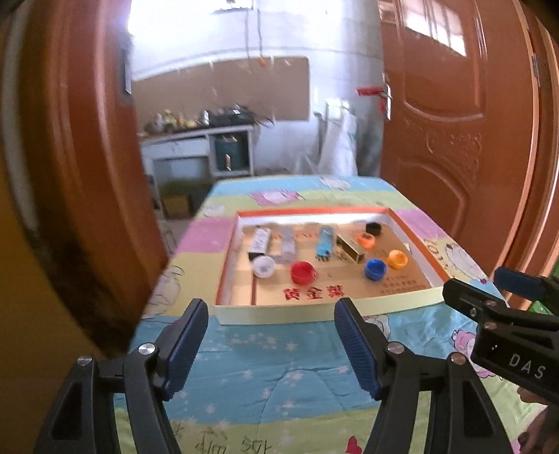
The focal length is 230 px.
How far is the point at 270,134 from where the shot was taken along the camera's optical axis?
79.09 inches

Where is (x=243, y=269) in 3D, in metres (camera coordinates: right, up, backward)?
(-0.049, -0.059, -0.314)

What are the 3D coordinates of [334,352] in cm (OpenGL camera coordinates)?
(5.6, -12.4, -20.2)

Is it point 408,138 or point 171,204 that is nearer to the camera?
point 408,138

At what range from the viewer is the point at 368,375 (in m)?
0.07

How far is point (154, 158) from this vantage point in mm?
1609

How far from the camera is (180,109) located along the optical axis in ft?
6.16

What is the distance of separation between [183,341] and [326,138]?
70.47 inches

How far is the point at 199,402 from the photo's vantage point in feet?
0.50

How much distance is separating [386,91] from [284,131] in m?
1.23

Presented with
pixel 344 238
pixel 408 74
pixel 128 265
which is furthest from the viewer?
pixel 408 74

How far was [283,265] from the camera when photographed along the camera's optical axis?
0.32 meters

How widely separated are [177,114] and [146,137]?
20.02 inches

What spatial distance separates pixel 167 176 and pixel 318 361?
6.756 feet

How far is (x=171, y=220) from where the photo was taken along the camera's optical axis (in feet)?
6.15

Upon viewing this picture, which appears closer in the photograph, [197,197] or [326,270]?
[326,270]

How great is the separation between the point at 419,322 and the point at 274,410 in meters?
0.19

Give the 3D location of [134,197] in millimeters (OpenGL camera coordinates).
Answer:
(-185, 41, -252)

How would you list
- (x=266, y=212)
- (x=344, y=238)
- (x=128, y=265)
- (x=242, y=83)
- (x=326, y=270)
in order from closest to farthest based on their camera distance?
(x=128, y=265) → (x=326, y=270) → (x=344, y=238) → (x=266, y=212) → (x=242, y=83)

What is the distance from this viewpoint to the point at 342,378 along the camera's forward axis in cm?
17.6

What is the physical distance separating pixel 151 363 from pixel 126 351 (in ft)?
0.67

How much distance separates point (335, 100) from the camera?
6.351 ft

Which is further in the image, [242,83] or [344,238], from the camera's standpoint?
[242,83]
